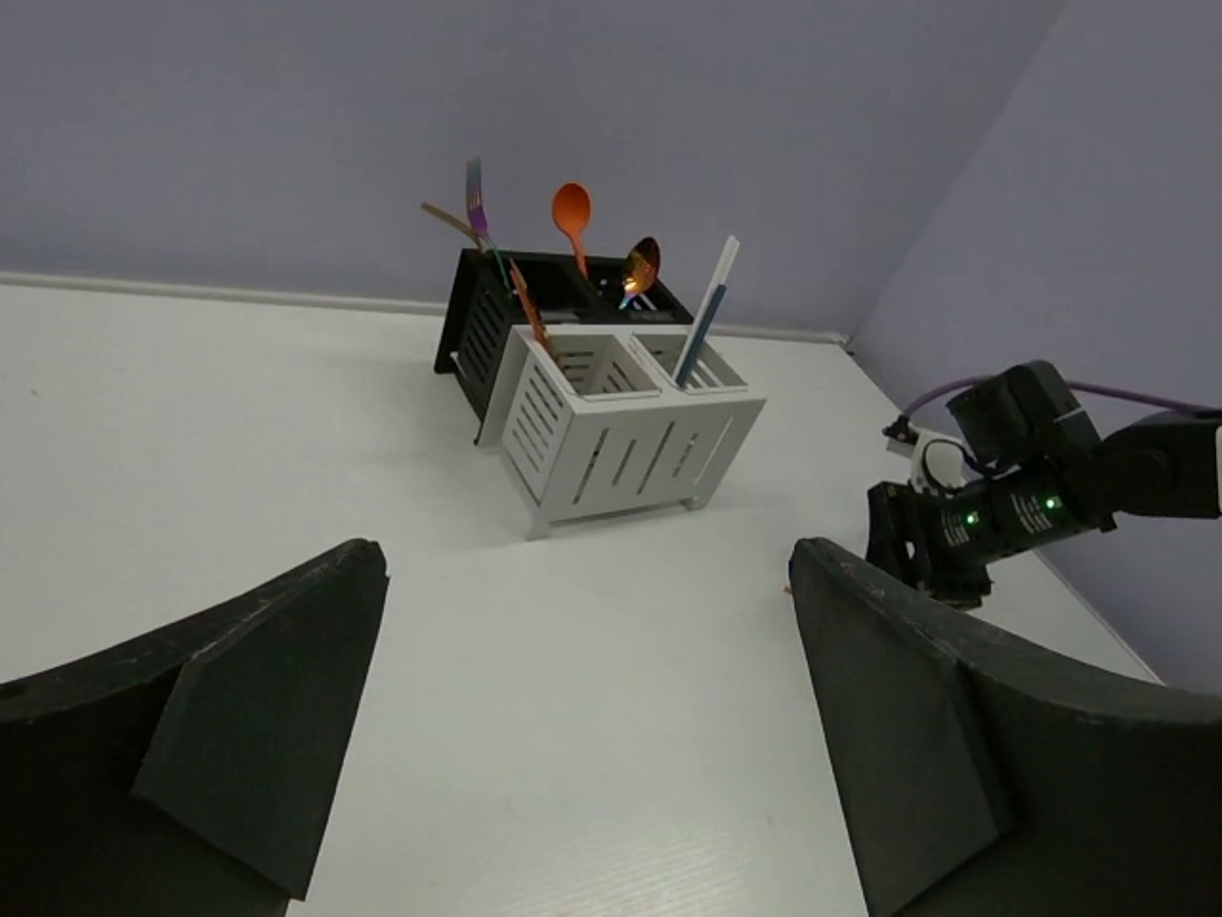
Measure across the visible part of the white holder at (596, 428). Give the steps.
Real size ≈ 23.4 cm
Edges: (478, 442), (750, 390)
Size in pixels = √((750 − 478)² + (442 − 390)²) = 277 px
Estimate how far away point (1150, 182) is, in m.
0.778
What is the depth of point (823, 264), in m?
1.003
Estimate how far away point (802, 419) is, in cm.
87.6
